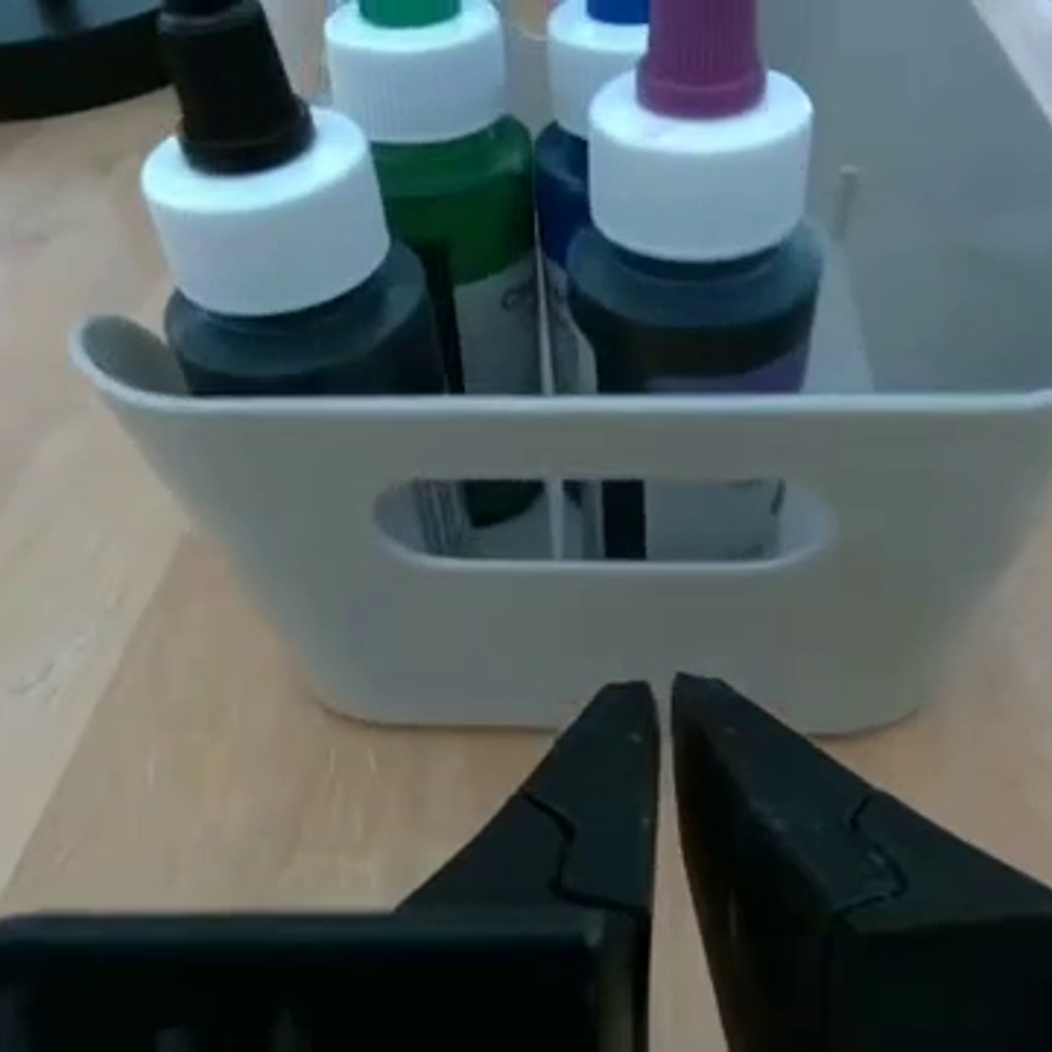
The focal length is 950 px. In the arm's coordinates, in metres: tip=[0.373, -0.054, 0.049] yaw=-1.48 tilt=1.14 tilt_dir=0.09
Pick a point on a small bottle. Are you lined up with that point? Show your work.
Small bottle: pixel (696, 264)
Where the gripper would land, going straight down: (633, 921)
Error right in the picture ≈ 0.009 m
Error up in the picture ≈ 0.055 m
Picture right, in the arm's axes = (cos(yaw), sin(yaw)) = (cos(-1.48), sin(-1.48)) = (0.091, -0.996)
Picture up, in the arm's axes = (-sin(yaw), cos(yaw)) = (0.996, 0.091)
Move = error right * picture right + error up * picture up = 0.009 * (0.091, -0.996) + 0.055 * (0.996, 0.091) = (0.056, -0.004) m
Goal = tip + move = (0.373, -0.054) + (0.056, -0.004) = (0.429, -0.058) m
Distance to move = sqrt(0.056^2 + (-0.004)^2) = 0.056 m
Lined up (within 0.02 m)? 0.056 >= 0.02, so no
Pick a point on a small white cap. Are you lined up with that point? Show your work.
Small white cap: pixel (276, 235)
Where the gripper would land, going straight down: (633, 921)
Error right in the picture ≈ -0.046 m
Error up in the picture ≈ 0.047 m
Picture right, in the arm's axes = (cos(yaw), sin(yaw)) = (cos(-1.48), sin(-1.48)) = (0.091, -0.996)
Picture up, in the arm's axes = (-sin(yaw), cos(yaw)) = (0.996, 0.091)
Move = error right * picture right + error up * picture up = -0.046 * (0.091, -0.996) + 0.047 * (0.996, 0.091) = (0.043, 0.050) m
Goal = tip + move = (0.373, -0.054) + (0.043, 0.050) = (0.416, -0.004) m
Distance to move = sqrt(0.043^2 + 0.050^2) = 0.066 m
Lined up (within 0.02 m)? 0.066 >= 0.02, so no
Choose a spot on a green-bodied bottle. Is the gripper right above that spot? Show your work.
Green-bodied bottle: pixel (413, 48)
Where the gripper would land, going straight down: (633, 921)
Error right in the picture ≈ -0.031 m
Error up in the picture ≈ 0.084 m
Picture right, in the arm's axes = (cos(yaw), sin(yaw)) = (cos(-1.48), sin(-1.48)) = (0.091, -0.996)
Picture up, in the arm's axes = (-sin(yaw), cos(yaw)) = (0.996, 0.091)
Move = error right * picture right + error up * picture up = -0.031 * (0.091, -0.996) + 0.084 * (0.996, 0.091) = (0.081, 0.039) m
Goal = tip + move = (0.373, -0.054) + (0.081, 0.039) = (0.454, -0.015) m
Distance to move = sqrt(0.081^2 + 0.039^2) = 0.090 m
Lined up (within 0.02 m)? 0.090 >= 0.02, so no
